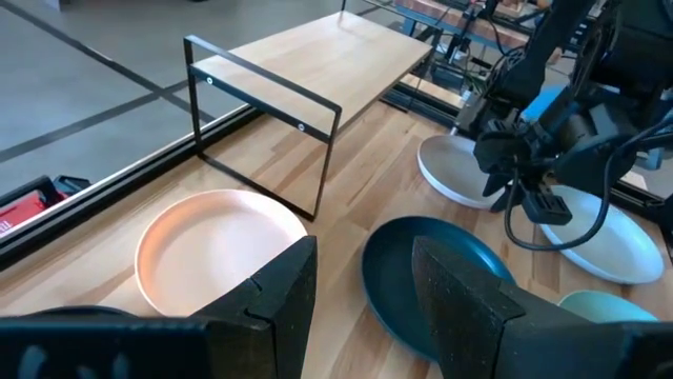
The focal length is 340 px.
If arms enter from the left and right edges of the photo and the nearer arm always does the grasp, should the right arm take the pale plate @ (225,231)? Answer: no
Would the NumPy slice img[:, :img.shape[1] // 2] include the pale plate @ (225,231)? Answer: yes
